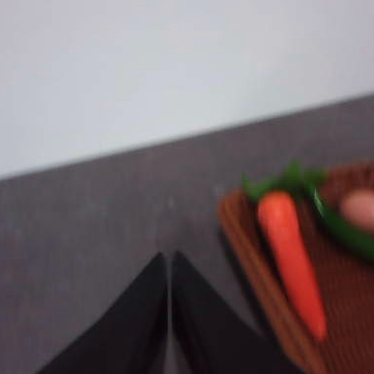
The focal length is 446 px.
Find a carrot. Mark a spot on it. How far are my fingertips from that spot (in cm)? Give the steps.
Where the fingertips would meet: at (173, 264), depth: about 12.3 cm
Carrot: at (293, 260), depth: about 38.5 cm
Ahead = object depth - fingertip depth = 38.5 - 12.3 = 26.2 cm
Right of the fingertips: about 10.5 cm
Down from the fingertips: about 5.9 cm
Total distance = sqrt(ahead^2 + right^2 + down^2) = sqrt(26.2^2 + 10.5^2 + 5.9^2) = 28.8 cm
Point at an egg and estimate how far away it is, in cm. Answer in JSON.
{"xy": [371, 211], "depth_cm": 42.9}
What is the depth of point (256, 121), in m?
0.793
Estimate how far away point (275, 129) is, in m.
0.749
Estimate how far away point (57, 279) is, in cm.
50.2
